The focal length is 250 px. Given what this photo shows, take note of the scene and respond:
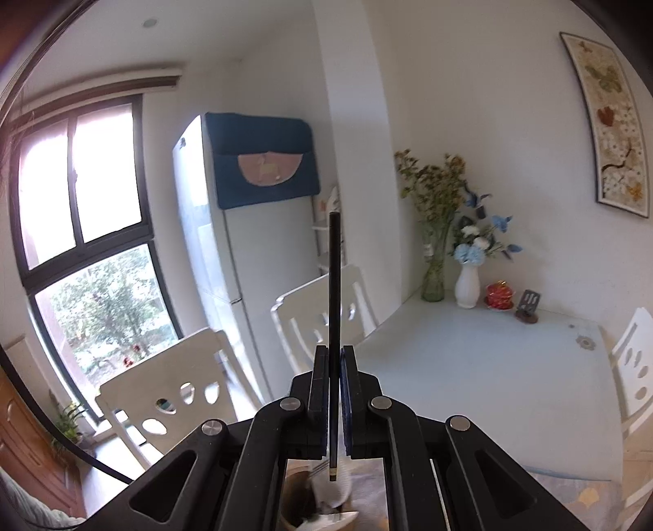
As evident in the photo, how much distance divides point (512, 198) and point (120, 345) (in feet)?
7.444

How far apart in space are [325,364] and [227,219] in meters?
0.958

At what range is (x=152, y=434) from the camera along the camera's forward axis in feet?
1.277

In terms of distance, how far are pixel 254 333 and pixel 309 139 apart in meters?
0.973

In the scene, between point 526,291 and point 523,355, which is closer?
point 523,355

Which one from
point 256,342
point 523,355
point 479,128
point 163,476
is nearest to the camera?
point 163,476

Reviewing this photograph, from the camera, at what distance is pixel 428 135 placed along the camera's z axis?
72.7cm

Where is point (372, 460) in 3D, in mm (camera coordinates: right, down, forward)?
(74, 284, 345)

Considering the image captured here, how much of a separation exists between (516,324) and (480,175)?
1.669 feet

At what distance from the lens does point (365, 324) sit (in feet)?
2.860

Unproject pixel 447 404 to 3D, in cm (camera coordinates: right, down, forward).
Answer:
(24.6, 23.4, 43.6)

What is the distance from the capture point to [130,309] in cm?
129.9

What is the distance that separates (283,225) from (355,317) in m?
0.562

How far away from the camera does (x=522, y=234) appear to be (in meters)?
0.649

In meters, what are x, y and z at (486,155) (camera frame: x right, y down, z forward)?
(0.532, -0.453, 0.630)

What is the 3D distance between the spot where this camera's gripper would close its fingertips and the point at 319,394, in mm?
46

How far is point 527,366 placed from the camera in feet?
1.533

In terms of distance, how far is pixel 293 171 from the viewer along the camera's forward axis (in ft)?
3.454

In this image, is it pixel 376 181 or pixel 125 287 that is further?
pixel 125 287

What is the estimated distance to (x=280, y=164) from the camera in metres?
0.998

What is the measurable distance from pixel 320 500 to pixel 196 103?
6.344 feet

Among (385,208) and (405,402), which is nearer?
(405,402)

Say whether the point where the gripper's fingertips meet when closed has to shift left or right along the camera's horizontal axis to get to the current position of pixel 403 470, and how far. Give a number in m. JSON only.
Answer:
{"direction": "right", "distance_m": 0.018}

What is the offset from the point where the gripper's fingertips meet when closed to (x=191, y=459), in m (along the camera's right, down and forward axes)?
(-0.041, 0.013, -0.076)

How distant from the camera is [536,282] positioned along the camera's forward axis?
66.2cm

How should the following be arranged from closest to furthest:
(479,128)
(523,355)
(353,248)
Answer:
(523,355), (479,128), (353,248)

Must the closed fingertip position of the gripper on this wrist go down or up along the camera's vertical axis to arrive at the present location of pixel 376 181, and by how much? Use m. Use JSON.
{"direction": "up", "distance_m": 0.400}
